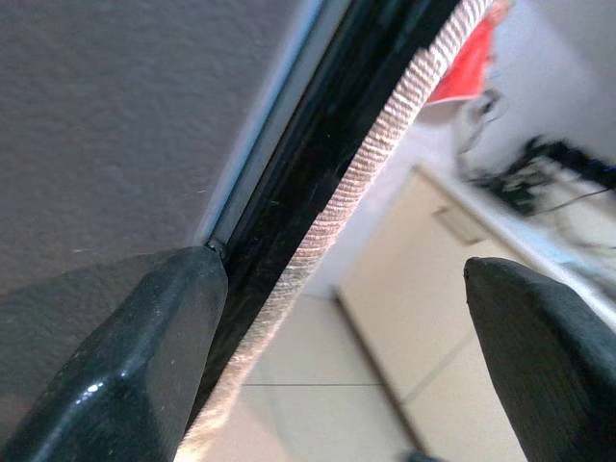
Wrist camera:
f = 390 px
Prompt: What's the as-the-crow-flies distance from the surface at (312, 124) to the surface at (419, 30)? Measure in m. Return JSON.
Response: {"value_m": 0.029}

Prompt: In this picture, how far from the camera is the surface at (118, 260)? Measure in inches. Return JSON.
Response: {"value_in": 3.8}

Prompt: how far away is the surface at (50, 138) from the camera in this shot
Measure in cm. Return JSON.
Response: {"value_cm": 8.5}

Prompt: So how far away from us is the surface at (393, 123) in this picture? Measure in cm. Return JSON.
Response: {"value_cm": 9.3}

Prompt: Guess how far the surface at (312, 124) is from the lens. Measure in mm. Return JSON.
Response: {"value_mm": 89}

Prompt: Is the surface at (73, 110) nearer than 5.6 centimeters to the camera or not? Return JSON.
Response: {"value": false}

